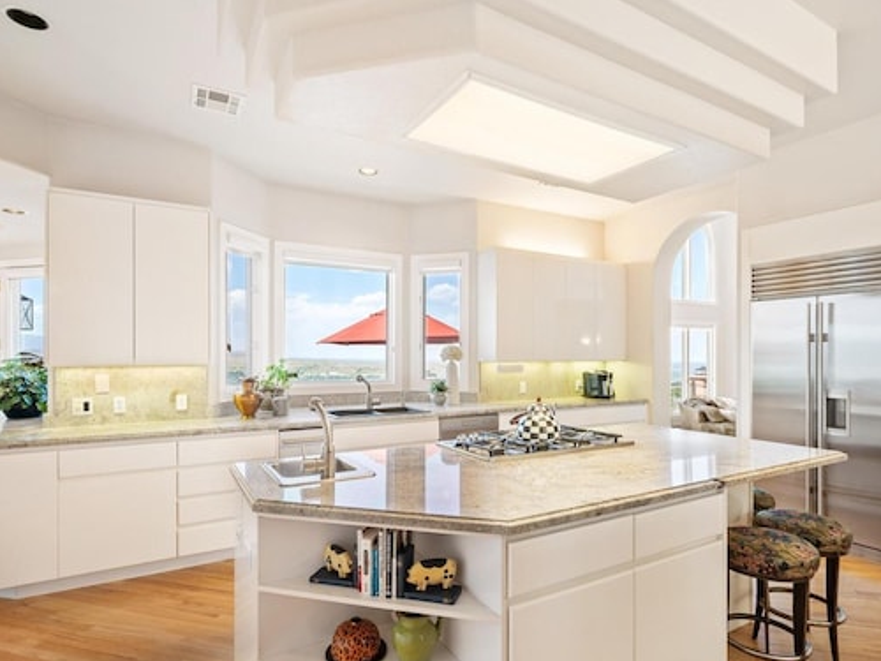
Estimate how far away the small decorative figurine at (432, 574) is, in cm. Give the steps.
Edge pixels: (406, 577), (458, 572)
Actual size ≈ 17.0 cm
Size in the image = √((458 - 406)² + (577 - 572)²) = 52 px
Focal length ≈ 540 px
Distance = focal length × actual size / size in the image = 540 × 17.0 / 52 = 176.5 cm
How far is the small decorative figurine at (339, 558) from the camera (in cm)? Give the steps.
Edge pixels: (339, 544), (339, 578)
Actual size ≈ 11.4 cm
Size in the image = 578 - 544 = 34 px
Distance = focal length × actual size / size in the image = 540 × 11.4 / 34 = 181.1 cm
